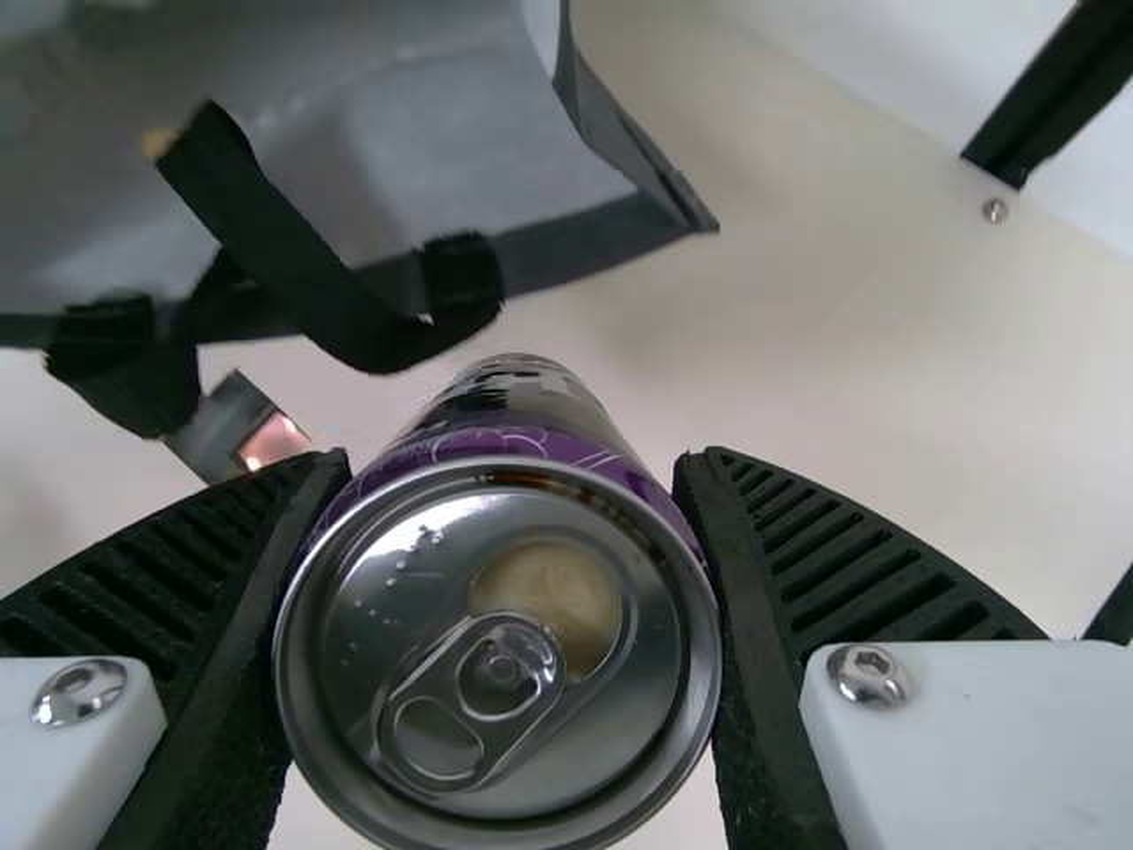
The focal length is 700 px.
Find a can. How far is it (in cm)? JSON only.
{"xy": [498, 629], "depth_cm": 8.1}
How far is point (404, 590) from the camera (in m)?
0.084
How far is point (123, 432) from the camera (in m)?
0.405
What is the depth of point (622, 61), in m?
0.443
